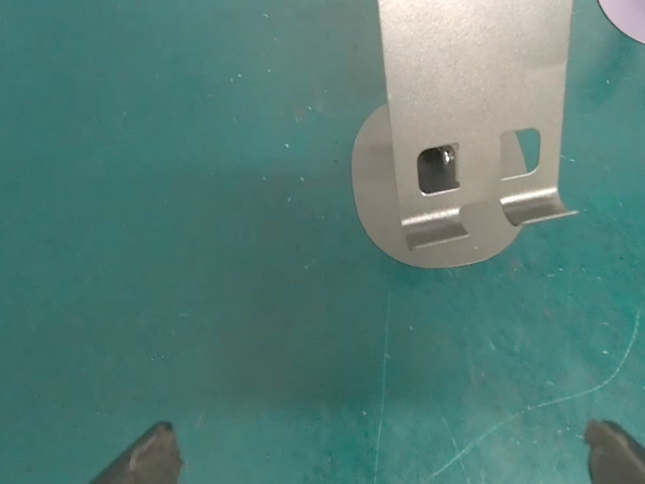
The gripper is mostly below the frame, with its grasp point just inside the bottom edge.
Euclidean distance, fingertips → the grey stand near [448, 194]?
83 mm
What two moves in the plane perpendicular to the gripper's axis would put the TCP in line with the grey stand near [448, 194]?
25 mm to the right, 22 mm up
